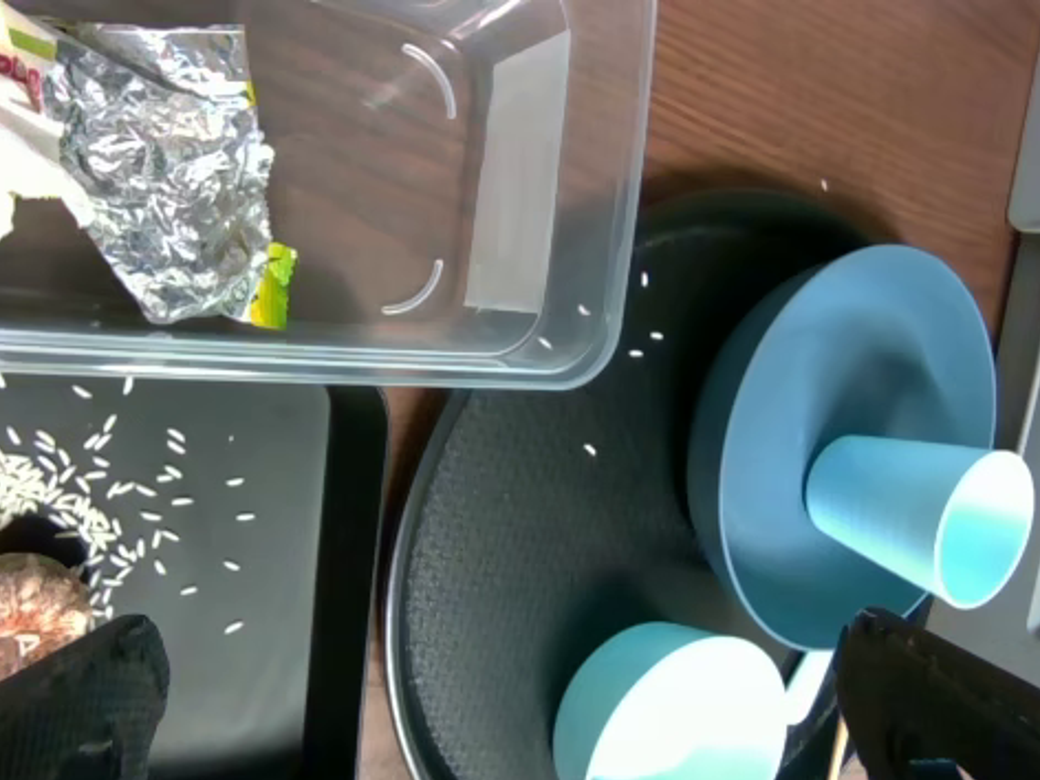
Prompt: If a hand at the photo's centre retreats from the cup, does it go right or left?
Response: left

Prompt: When the cup is dragged toward the photo's centre, which side of it leads, left or right?
Response: left

